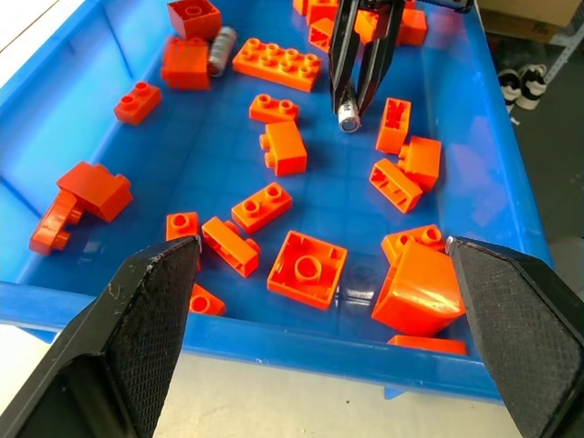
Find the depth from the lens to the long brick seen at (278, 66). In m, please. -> 0.255 m
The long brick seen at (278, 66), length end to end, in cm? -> 6.0 cm
